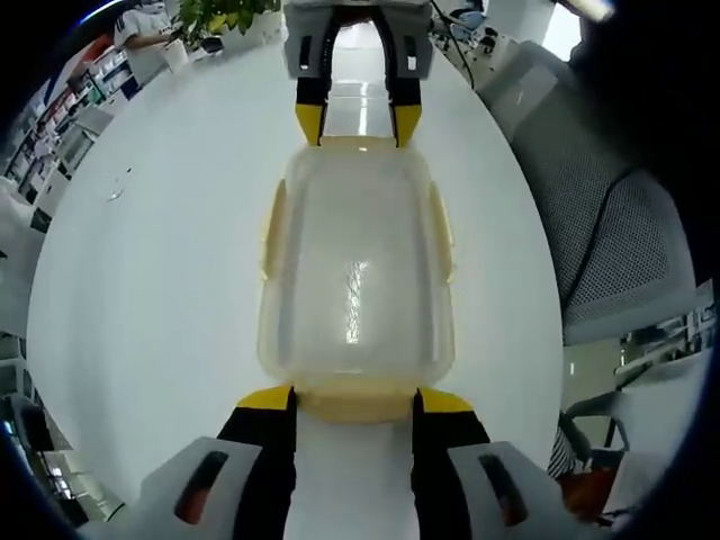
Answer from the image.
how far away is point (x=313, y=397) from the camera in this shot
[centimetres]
11.1 centimetres

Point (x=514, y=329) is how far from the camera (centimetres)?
16.4 centimetres

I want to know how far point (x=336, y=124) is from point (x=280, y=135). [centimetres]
6.6 centimetres

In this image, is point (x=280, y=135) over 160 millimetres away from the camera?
yes

